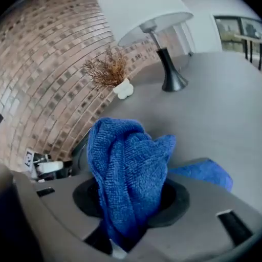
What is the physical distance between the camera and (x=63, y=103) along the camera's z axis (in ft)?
1.350

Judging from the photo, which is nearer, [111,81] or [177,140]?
[177,140]

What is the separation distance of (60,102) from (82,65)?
12.64 inches

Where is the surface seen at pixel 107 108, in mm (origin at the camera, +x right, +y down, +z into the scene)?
(-160, -150, 496)

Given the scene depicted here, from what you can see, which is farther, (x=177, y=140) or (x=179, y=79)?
(x=179, y=79)

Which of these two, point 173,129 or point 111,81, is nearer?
point 173,129

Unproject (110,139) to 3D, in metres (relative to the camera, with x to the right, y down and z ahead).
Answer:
(-0.017, 0.007, 0.064)

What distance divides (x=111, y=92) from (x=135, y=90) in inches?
12.74

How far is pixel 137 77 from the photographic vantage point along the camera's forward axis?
54.0 cm

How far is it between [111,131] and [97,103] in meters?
0.608

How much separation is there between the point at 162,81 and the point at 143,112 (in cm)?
19.1

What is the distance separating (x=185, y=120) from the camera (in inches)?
5.97

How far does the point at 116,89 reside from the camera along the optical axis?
360mm

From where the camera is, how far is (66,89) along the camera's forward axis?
39.8cm

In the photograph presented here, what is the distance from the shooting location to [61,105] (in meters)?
0.408

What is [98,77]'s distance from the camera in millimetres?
309

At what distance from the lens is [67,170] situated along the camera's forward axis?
0.214m
